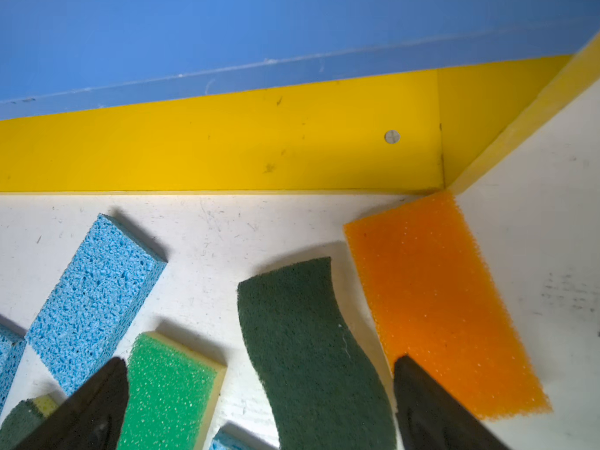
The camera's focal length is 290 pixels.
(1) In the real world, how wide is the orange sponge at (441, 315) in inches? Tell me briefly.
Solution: Somewhere near 2.7 in.
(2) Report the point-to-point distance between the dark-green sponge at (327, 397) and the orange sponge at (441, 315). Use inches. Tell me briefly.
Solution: Approximately 3.1 in.
